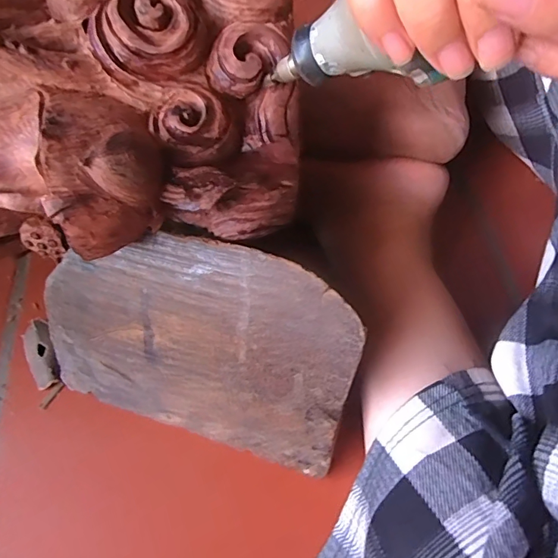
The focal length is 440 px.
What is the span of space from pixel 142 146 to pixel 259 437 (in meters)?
0.187

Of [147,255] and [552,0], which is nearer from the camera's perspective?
[552,0]

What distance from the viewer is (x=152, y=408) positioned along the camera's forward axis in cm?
30.1

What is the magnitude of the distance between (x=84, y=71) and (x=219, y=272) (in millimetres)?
111

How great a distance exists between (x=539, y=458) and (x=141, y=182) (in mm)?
213

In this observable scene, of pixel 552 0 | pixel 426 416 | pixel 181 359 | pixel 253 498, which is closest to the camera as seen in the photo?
pixel 552 0

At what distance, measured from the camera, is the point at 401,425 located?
232 mm

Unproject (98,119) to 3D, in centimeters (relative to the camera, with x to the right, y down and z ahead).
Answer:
(-7.8, -6.9, 19.1)

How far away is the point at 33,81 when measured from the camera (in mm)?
197

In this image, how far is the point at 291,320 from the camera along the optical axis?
233mm

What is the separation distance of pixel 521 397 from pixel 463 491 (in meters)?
0.069

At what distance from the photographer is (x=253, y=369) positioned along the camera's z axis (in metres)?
0.250

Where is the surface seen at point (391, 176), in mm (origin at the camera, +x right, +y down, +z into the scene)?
(85, -77, 333)

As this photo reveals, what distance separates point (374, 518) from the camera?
8.26 inches

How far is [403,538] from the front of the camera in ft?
0.633

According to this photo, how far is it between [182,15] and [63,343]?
212 mm

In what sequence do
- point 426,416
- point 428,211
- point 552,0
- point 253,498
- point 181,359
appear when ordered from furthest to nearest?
1. point 428,211
2. point 253,498
3. point 181,359
4. point 426,416
5. point 552,0

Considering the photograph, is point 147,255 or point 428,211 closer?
point 147,255

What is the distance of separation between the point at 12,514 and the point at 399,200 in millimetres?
341

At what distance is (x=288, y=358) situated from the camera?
9.46 inches

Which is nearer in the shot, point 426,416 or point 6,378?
point 426,416

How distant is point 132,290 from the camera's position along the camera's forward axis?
255mm

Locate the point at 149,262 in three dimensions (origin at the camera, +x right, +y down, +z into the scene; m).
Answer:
(-0.073, -0.009, 0.248)
